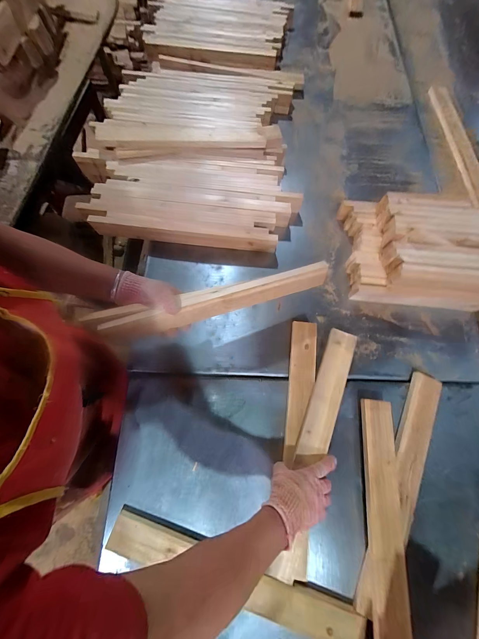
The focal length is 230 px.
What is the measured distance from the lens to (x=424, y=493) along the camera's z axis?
526 millimetres

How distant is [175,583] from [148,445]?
0.292 m

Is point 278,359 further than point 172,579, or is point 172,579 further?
point 278,359

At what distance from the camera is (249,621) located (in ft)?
1.424

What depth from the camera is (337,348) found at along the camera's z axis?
21.98 inches

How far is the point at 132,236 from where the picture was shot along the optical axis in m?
0.678

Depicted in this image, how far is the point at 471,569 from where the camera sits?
481 millimetres

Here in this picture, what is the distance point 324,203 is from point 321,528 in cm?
88.3

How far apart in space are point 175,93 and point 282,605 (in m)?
1.420

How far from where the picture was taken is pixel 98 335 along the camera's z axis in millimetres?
455

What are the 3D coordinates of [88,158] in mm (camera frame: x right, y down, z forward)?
(-471, -500, 727)

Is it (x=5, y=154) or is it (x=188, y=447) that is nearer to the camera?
(x=188, y=447)

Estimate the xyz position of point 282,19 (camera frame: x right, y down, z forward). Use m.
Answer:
(0.179, -1.263, 0.982)

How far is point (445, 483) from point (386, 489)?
0.576ft

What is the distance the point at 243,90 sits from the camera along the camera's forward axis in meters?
0.856

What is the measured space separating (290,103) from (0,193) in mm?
1021

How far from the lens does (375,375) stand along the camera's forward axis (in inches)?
23.47

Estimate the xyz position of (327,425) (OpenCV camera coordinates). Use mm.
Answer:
(191, 230, 507)

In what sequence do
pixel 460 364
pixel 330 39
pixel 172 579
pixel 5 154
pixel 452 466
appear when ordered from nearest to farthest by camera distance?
1. pixel 172 579
2. pixel 452 466
3. pixel 460 364
4. pixel 5 154
5. pixel 330 39

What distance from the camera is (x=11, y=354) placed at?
0.236m

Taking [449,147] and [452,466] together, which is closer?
[452,466]

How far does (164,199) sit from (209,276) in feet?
0.839

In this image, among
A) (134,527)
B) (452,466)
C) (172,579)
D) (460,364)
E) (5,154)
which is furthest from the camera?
(5,154)
